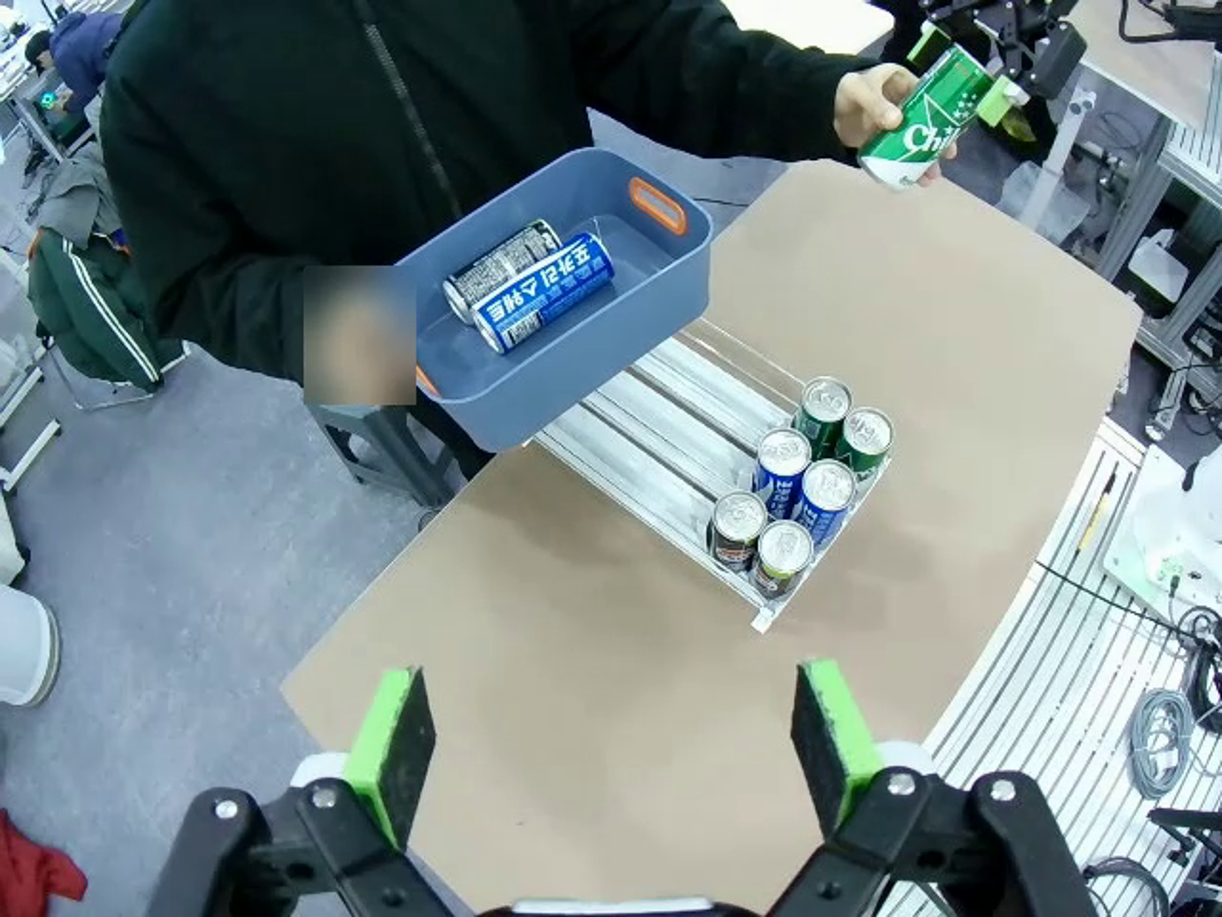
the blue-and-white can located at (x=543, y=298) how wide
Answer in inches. 2.1 in
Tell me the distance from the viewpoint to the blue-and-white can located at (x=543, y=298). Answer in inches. 23.6 in
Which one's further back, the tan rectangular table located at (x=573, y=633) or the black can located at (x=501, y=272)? The tan rectangular table
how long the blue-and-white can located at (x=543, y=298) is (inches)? 5.3 in
